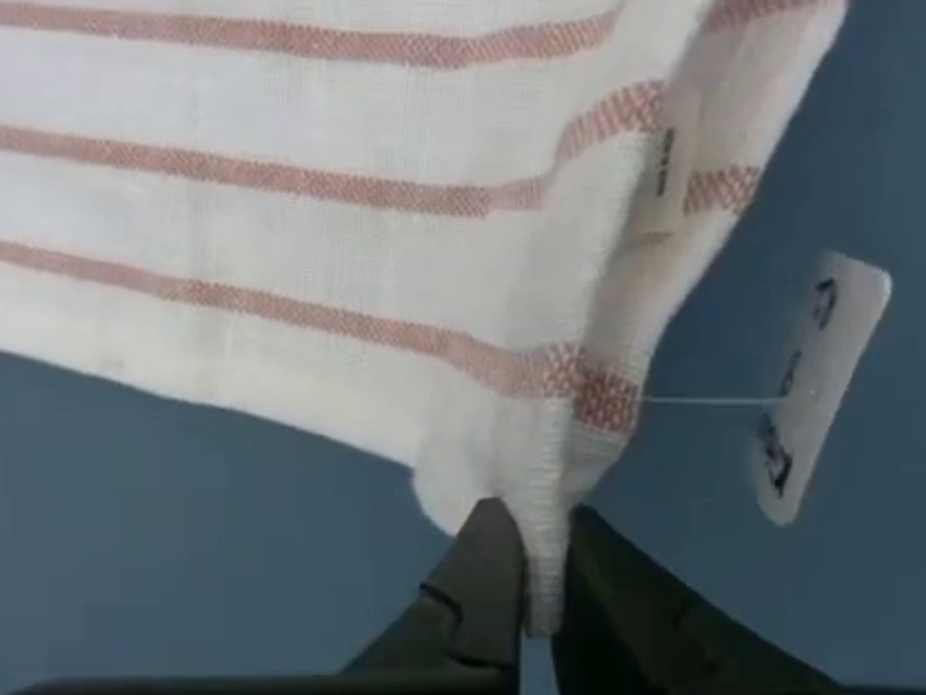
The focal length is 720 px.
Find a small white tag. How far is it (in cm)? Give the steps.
Position in the image: (851, 296)
Opposite edges: (760, 504), (863, 263)
Size in the image = √((863 - 760)² + (504 - 263)²) = 262 px
True size ≈ 5.9 cm
Distance from the camera = focal length · true size / size in the image = 720 · 5.9 / 262 = 16.2 cm
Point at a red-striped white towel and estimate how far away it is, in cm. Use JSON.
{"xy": [267, 207], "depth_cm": 17.8}
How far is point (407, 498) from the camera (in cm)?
19.5
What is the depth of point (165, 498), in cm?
21.7
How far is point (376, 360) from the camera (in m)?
0.180
